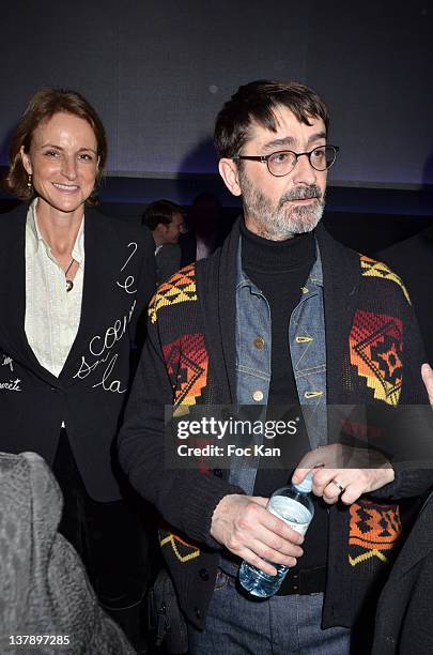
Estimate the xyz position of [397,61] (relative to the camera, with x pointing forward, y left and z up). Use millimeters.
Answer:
(6633, -1898, 2791)

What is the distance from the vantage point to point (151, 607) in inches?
68.6

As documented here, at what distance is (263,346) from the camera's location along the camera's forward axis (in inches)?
59.9

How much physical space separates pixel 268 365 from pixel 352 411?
0.72ft

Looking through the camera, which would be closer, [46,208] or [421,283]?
[421,283]

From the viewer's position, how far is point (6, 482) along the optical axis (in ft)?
2.18

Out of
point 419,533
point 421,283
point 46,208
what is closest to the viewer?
point 419,533

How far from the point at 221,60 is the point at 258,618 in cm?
600

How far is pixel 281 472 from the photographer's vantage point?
1490mm

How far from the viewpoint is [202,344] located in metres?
1.55

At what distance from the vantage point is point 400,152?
697 centimetres

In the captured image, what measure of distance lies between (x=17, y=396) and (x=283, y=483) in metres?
1.06

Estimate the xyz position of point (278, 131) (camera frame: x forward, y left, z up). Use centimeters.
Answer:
(164, -16, 51)

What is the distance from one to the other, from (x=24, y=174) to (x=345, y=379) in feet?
5.01

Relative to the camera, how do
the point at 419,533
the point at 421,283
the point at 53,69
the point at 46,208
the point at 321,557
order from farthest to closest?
the point at 53,69, the point at 46,208, the point at 421,283, the point at 321,557, the point at 419,533

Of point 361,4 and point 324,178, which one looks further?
point 361,4

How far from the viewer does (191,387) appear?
1.53 m

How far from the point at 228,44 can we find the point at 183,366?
5.71 meters

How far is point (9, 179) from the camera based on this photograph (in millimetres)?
2375

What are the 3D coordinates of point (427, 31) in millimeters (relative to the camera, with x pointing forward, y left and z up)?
(6500, -2168, 3043)

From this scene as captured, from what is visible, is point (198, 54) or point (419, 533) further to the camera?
point (198, 54)

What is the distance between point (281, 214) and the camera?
1.63 metres

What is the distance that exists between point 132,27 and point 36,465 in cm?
635
